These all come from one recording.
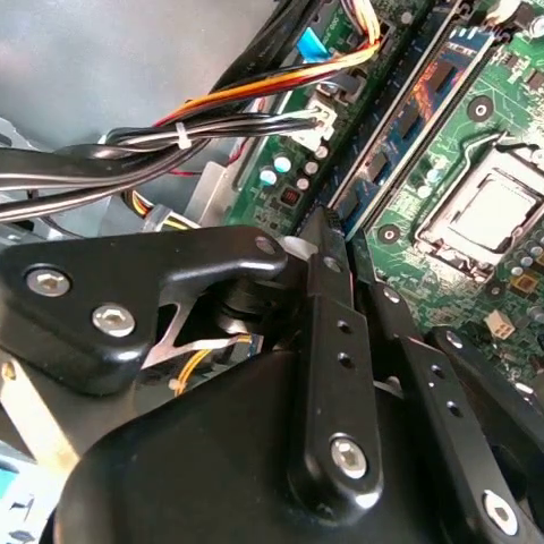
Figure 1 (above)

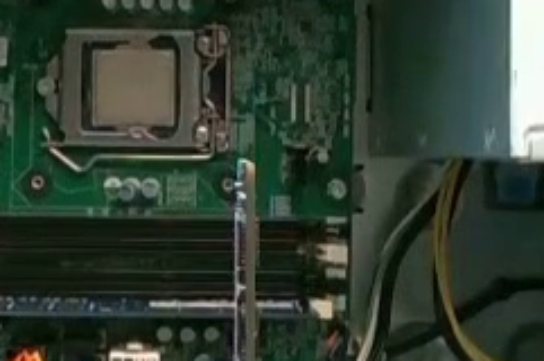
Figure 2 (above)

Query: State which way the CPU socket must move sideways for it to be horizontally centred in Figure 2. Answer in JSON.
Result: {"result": "right"}
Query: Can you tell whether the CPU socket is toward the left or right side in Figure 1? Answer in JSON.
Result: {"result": "right"}
